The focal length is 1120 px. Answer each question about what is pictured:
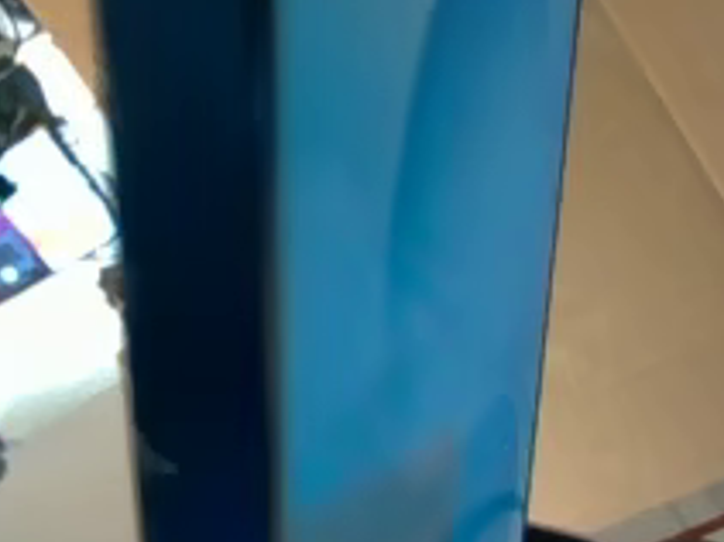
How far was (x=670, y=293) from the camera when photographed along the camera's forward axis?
92.2 cm

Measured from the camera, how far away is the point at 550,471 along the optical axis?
1010 millimetres

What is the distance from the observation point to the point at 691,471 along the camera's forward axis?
97.8cm

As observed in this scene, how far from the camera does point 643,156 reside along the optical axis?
2.906ft

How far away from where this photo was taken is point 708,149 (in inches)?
34.33

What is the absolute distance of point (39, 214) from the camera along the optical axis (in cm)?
283.6

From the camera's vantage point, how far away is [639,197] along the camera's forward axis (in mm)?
898

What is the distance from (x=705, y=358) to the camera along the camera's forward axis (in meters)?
0.94

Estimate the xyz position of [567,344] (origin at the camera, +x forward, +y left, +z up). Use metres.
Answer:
(0.960, -0.175, -0.061)

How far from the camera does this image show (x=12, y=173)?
8.921 feet
